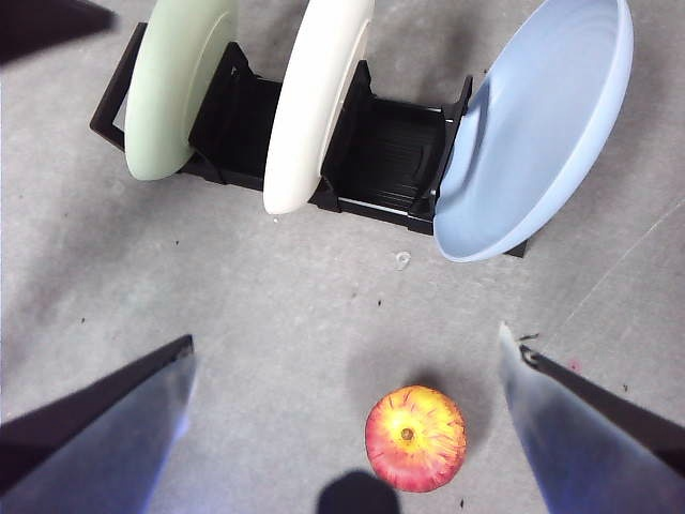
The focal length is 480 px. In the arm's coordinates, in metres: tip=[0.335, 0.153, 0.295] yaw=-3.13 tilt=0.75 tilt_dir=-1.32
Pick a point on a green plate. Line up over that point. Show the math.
Green plate: pixel (177, 75)
Going straight down, the gripper lands at: (423, 405)
Error right in the picture ~ -0.155 m
Error up in the picture ~ 0.221 m
Picture right, in the arm's axes = (cos(yaw), sin(yaw)) = (cos(-3.13), sin(-3.13)) = (-1.000, -0.012)
Picture up, in the arm's axes = (-sin(yaw), cos(yaw)) = (0.012, -1.000)
Move = error right * picture right + error up * picture up = -0.155 * (-1.000, -0.012) + 0.221 * (0.012, -1.000) = (0.158, -0.219) m
Goal = tip + move = (0.335, 0.153) + (0.158, -0.219) = (0.493, -0.066) m
Length of the move = sqrt(0.158**2 + (-0.219)**2) = 0.270 m
Lined up before the move (within 0.02 m)? 0.270 >= 0.02, so no
